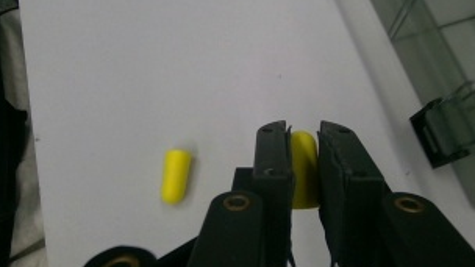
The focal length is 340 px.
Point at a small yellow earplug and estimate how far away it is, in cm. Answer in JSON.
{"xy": [177, 156], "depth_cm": 15.7}
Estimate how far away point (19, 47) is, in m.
0.282
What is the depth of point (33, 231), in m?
0.227
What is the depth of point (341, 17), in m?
0.192
